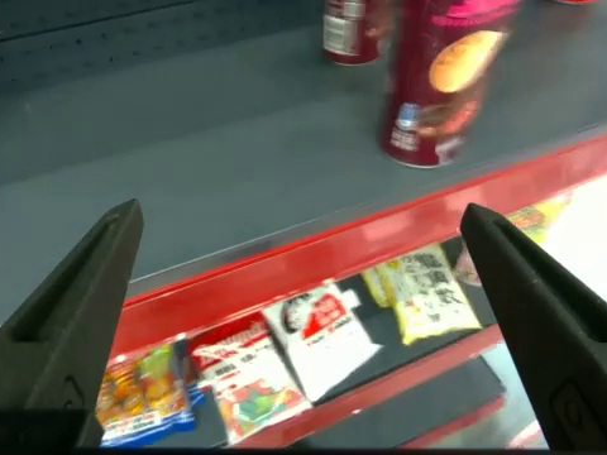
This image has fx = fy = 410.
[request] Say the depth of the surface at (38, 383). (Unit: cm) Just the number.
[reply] 6.8
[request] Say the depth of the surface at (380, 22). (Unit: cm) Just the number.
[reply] 40.7
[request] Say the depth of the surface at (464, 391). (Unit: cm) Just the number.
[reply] 99.8
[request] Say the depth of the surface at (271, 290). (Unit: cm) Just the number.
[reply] 28.5
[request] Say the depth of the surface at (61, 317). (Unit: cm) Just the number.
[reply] 8.4
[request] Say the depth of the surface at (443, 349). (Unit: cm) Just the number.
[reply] 67.2
